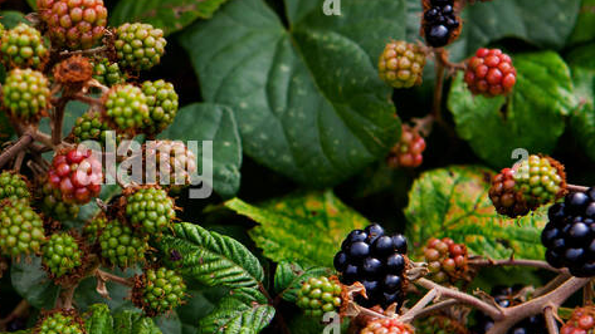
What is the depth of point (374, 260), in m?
0.551
